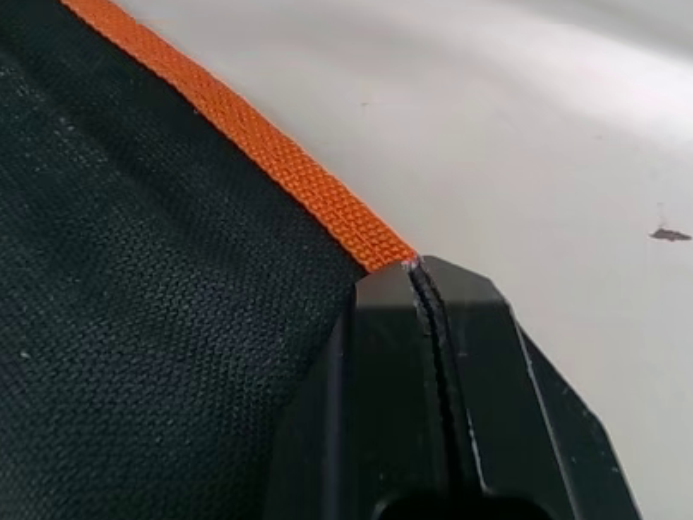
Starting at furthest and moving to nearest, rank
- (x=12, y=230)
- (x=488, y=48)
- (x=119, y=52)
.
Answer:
(x=488, y=48), (x=119, y=52), (x=12, y=230)

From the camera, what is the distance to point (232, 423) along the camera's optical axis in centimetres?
8.4

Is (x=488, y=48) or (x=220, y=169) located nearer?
(x=220, y=169)

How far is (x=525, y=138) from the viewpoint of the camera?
13.8 centimetres

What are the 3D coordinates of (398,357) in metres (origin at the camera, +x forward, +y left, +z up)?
(0.068, -0.005, -0.010)

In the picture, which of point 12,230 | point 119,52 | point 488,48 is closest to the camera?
point 12,230

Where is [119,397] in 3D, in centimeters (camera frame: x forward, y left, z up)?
(8.4, 2.8, -1.7)

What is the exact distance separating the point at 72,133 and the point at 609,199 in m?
0.099

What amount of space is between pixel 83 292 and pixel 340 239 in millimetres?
38

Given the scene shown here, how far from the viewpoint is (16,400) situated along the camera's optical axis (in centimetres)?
8.5

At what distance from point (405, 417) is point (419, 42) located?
11.5cm

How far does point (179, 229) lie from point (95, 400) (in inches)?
1.15

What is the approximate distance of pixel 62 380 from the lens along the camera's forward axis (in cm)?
8.5

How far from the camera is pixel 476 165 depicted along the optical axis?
5.25 inches

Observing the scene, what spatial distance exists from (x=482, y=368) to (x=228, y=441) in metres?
0.033

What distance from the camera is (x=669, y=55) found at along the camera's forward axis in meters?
0.156

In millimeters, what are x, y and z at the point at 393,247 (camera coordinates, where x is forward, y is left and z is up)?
(103, -7, 2)

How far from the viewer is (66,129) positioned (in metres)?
0.115

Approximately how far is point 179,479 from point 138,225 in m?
0.040

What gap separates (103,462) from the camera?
0.080 metres

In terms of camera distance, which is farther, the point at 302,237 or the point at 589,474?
the point at 302,237

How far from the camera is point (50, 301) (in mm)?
92
